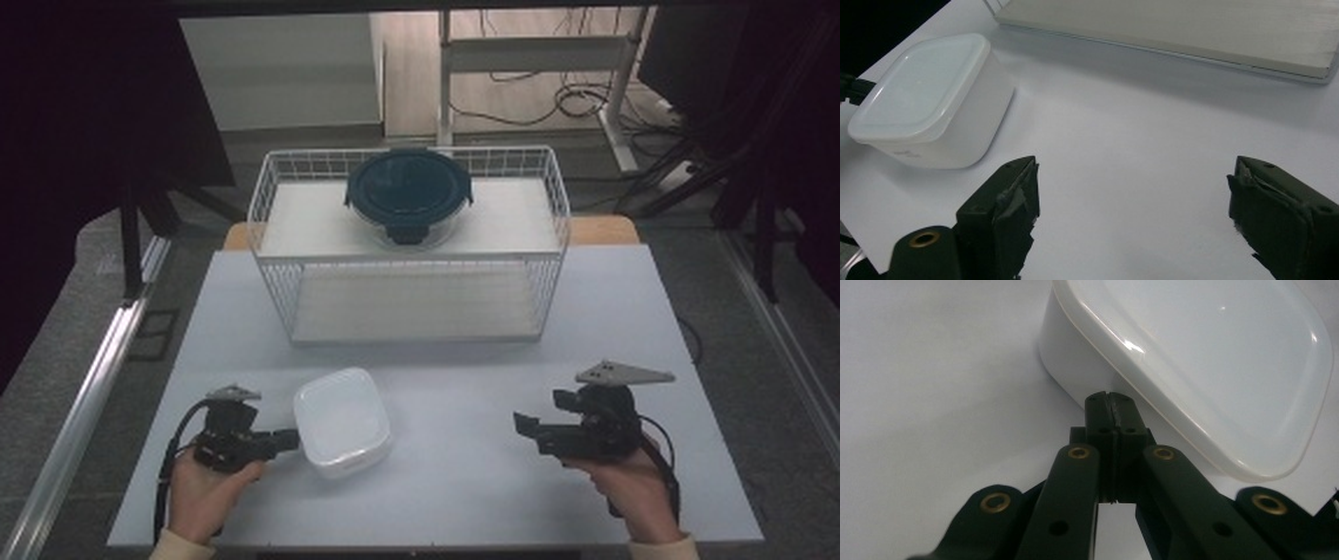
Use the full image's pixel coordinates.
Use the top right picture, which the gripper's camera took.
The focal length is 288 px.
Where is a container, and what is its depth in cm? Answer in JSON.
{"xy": [930, 93], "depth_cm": 24.1}
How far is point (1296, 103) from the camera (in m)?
0.213
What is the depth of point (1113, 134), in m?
0.245
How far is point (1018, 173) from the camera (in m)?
0.087
